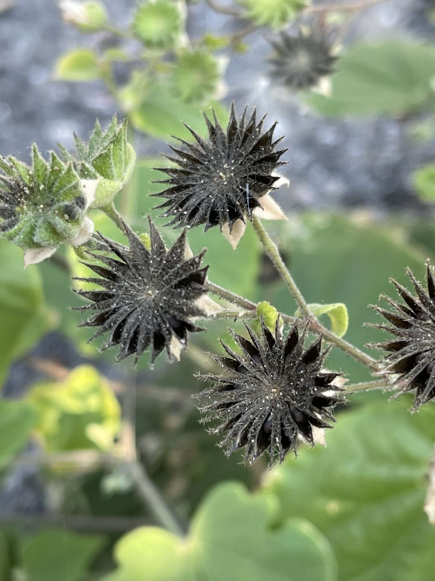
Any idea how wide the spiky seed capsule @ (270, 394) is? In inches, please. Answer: Best guess: 0.7 inches.
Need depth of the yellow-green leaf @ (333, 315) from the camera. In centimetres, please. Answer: Depth: 11.5 centimetres.
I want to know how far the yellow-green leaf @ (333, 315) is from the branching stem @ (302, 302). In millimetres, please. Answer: 7 millimetres or so.
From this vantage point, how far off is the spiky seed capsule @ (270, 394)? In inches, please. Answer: Maybe 4.0 inches.
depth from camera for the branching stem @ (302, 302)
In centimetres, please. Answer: I'd estimate 11.1 centimetres.
